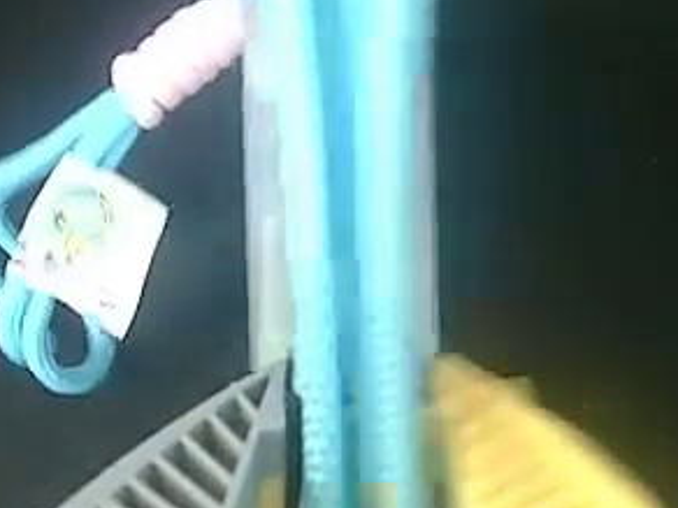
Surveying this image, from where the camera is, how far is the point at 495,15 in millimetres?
267

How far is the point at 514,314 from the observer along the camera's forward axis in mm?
253

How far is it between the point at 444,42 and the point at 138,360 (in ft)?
0.373

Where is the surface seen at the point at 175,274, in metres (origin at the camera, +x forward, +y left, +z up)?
(0.278, 0.042, -0.005)

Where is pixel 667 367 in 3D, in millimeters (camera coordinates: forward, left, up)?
(241, -76, -26)

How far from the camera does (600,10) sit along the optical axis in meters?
0.260

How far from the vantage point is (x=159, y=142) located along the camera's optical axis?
0.285 meters

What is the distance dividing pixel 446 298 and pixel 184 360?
0.228 ft

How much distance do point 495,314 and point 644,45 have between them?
76 millimetres

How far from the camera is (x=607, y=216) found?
9.86 inches

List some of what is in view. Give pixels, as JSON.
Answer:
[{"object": "small tag", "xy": [66, 249]}, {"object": "light blue pouch", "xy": [344, 168]}]

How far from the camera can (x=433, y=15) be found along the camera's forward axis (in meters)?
0.272

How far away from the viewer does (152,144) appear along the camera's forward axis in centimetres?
28.5

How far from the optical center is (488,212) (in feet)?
0.849
